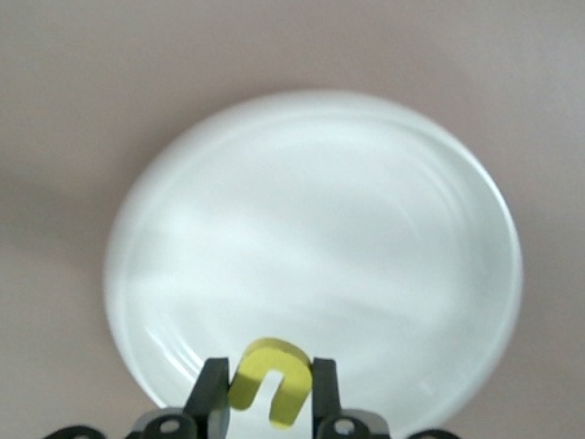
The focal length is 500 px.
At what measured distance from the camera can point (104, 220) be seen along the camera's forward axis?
0.817ft

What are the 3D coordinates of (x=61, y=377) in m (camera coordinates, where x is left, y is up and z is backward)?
(0.126, -0.086, -0.279)

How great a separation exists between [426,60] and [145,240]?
0.155 metres

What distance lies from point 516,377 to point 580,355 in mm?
41

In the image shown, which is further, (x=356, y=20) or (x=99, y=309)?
(x=99, y=309)

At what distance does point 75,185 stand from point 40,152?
0.069ft

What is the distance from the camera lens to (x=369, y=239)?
0.257 meters

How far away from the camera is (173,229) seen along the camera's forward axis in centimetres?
24.0

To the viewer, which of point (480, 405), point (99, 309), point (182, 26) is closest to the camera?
point (182, 26)

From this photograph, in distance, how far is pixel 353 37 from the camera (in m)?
0.226

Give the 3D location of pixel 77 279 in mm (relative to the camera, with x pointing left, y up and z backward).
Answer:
(110, -31, -259)

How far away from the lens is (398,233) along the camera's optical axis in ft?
0.841

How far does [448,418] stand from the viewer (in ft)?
1.009

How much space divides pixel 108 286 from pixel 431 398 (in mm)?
186

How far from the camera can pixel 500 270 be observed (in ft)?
0.835

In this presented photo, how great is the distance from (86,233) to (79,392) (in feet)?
0.318

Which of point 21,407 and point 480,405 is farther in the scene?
point 480,405

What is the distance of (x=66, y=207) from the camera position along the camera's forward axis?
24.5cm

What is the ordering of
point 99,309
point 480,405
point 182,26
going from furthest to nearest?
1. point 480,405
2. point 99,309
3. point 182,26

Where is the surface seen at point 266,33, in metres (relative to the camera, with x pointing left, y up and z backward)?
(0.012, 0.084, -0.224)

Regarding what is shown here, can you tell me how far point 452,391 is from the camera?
278 millimetres

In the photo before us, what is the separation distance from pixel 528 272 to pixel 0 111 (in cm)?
27.9

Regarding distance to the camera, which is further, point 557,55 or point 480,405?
point 480,405
